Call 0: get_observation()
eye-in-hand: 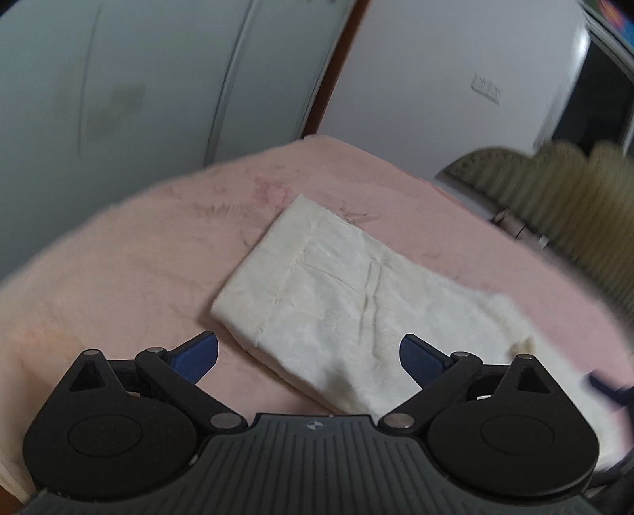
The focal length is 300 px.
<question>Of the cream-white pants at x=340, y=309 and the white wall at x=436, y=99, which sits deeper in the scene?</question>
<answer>The white wall.</answer>
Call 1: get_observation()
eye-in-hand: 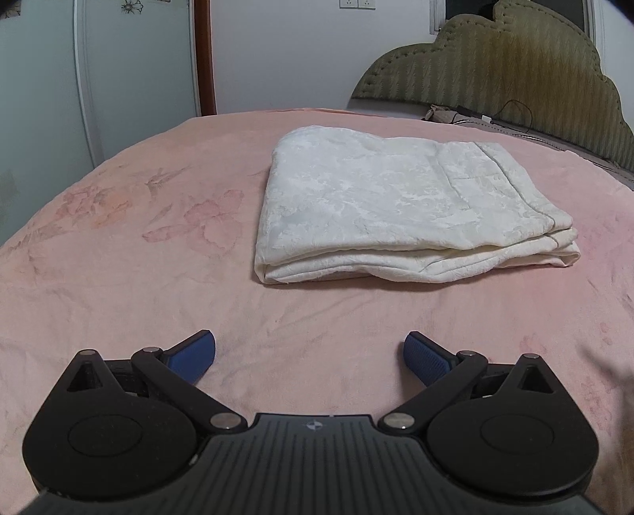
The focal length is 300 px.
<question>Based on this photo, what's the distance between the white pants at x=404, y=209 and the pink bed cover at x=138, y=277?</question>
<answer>201 mm.</answer>
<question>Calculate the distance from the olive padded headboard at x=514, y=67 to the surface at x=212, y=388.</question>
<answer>1743 mm.</answer>
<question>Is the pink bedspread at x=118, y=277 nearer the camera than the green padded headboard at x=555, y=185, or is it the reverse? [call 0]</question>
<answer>The pink bedspread.</answer>
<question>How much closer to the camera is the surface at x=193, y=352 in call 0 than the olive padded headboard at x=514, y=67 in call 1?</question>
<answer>854 mm.</answer>
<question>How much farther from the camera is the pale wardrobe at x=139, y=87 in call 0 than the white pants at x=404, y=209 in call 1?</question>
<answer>249 mm.</answer>
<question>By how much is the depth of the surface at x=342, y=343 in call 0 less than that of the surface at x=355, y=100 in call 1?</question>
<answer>1079 mm.</answer>
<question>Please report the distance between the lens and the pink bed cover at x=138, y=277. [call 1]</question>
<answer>182 mm.</answer>
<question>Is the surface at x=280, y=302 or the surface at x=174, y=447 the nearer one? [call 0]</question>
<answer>The surface at x=174, y=447.</answer>
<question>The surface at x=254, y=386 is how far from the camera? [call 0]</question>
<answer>178 mm.</answer>
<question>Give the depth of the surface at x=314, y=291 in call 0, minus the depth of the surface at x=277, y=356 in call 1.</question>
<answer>110 mm.</answer>
